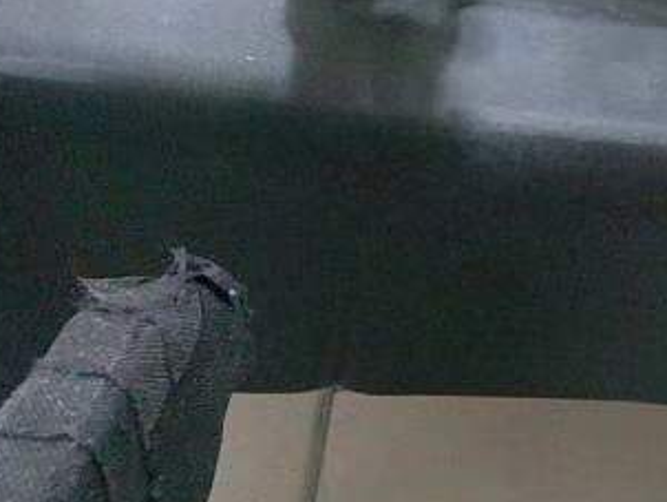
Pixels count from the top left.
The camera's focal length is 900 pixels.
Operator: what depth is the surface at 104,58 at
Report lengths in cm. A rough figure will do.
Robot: Approximately 24 centimeters.
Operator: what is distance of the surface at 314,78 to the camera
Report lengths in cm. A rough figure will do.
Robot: That's 25 centimeters.
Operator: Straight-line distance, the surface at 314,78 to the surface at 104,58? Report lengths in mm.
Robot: Just about 53 millimeters.
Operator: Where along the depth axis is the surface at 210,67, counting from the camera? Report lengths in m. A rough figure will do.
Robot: Estimated at 0.24 meters.
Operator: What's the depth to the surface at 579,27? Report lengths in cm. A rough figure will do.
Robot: That's 27 centimeters.
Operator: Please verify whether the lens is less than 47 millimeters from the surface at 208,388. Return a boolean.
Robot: false
